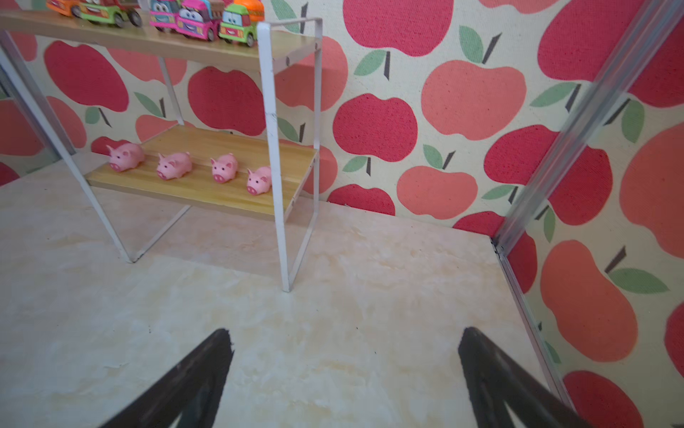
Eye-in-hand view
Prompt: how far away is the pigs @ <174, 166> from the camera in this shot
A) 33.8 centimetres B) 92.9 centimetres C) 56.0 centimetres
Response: A)

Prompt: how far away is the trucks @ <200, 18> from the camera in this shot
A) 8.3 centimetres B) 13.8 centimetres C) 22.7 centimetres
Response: C)

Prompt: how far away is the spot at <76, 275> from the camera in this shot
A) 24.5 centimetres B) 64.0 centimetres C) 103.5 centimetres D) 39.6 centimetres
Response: D)

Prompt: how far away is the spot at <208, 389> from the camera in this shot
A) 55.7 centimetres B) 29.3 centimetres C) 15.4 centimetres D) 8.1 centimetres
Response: D)

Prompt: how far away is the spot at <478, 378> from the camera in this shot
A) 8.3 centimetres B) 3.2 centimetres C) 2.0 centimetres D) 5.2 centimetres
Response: A)

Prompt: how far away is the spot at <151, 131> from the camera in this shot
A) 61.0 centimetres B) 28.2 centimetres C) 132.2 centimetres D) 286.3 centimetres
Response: A)

